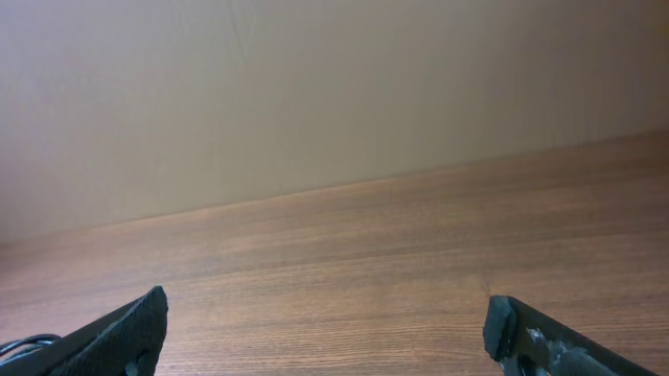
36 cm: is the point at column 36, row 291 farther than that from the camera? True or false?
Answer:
True
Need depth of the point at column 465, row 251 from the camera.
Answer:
38.9 cm
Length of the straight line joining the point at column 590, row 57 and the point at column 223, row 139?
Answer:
61.5 cm
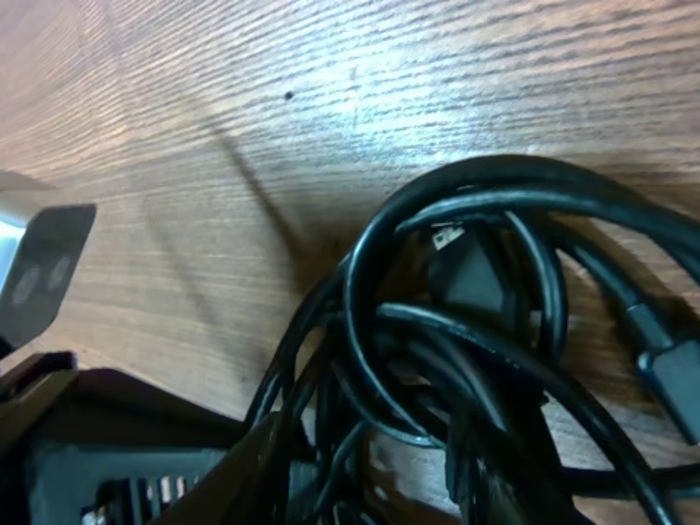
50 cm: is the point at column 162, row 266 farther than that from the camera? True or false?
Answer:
False
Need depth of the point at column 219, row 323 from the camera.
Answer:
21.3 cm
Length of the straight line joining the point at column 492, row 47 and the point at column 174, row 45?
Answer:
14.4 cm
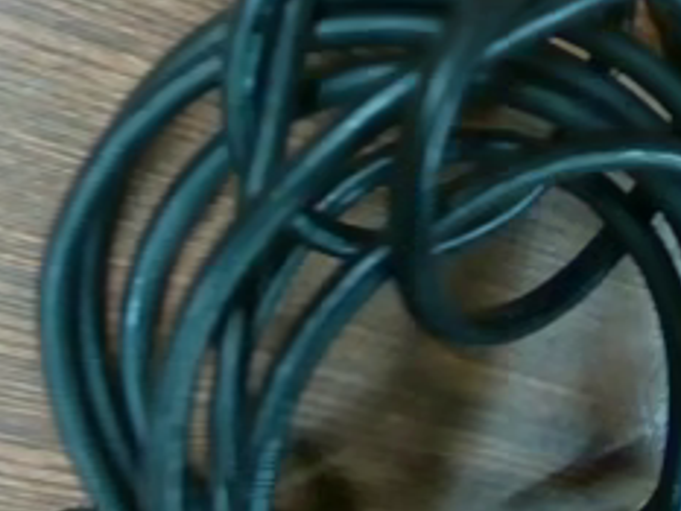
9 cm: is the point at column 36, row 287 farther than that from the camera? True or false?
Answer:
True
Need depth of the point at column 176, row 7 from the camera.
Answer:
15.1 cm
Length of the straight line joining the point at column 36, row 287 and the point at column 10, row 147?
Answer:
2.3 cm
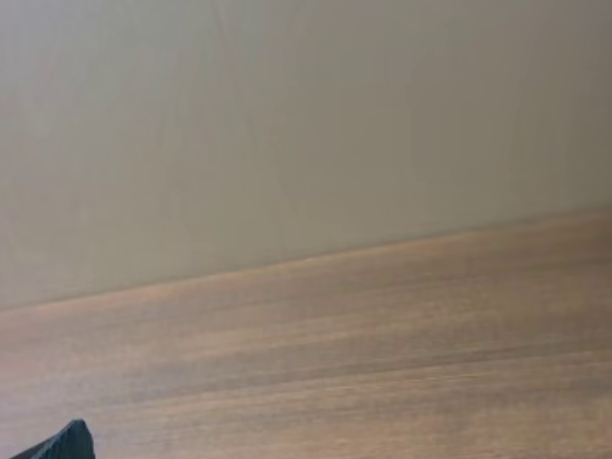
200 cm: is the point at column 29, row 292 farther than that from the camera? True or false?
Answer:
False
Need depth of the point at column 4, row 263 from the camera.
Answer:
76.4 cm
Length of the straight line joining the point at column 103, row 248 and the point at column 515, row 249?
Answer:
48.4 cm
